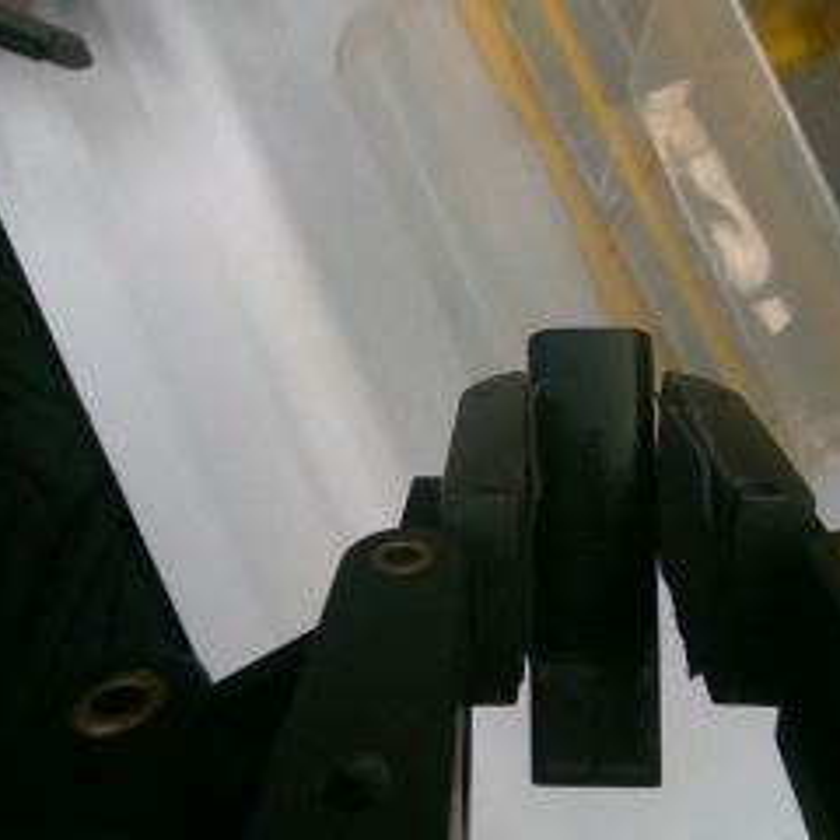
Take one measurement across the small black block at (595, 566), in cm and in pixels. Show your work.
Real size ≈ 5.8 cm
Edges: (595, 330), (595, 785)
Apparent size = 785 − 330 = 455 px
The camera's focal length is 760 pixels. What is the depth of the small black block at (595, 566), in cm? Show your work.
Depth = focal length × real size / apparent size = 760 × 5.8 / 455 = 9.7 cm
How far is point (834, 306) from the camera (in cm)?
16.1
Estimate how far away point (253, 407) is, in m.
0.426
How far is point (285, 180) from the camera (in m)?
0.440
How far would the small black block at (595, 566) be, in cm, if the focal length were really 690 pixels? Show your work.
Depth = focal length × real size / apparent size = 690 × 5.8 / 455 = 8.8 cm
